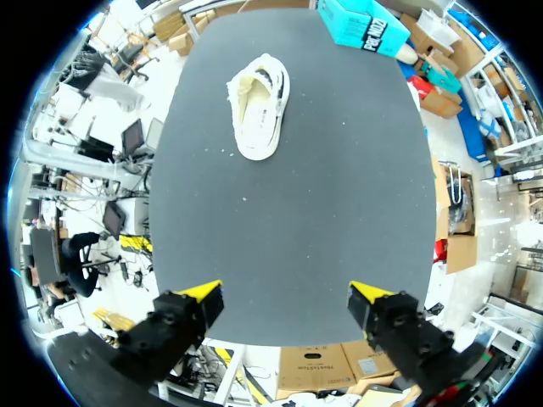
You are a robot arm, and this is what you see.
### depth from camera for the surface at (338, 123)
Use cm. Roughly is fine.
roughly 33 centimetres

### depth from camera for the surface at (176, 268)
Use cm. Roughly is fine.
roughly 33 centimetres

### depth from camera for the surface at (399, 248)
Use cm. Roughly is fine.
roughly 32 centimetres

